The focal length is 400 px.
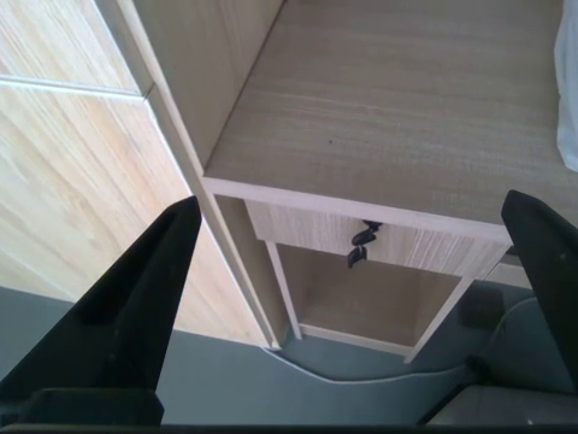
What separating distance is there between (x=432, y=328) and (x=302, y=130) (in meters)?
0.48

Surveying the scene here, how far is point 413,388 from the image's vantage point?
0.92 metres

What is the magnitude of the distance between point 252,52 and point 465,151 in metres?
0.27

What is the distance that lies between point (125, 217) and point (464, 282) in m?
0.45

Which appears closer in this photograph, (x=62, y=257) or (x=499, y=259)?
(x=499, y=259)

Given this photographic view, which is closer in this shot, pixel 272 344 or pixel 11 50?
pixel 11 50

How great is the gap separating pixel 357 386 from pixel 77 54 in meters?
0.89

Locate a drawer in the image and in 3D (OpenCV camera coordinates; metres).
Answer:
(363, 241), at (0.077, 0.026, 0.408)

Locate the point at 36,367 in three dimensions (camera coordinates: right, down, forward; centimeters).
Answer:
(-4.6, 2.7, 7.4)

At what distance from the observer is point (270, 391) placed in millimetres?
945

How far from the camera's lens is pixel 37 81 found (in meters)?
0.32

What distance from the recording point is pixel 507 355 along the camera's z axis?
93.1cm

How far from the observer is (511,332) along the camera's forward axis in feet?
3.14

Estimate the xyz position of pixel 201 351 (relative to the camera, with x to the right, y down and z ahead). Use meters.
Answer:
(-0.223, 0.344, 1.011)

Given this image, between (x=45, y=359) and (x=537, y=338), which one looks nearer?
(x=45, y=359)

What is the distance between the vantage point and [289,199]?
397 mm

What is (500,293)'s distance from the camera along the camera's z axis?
1025 mm

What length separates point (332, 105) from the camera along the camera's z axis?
17.19 inches
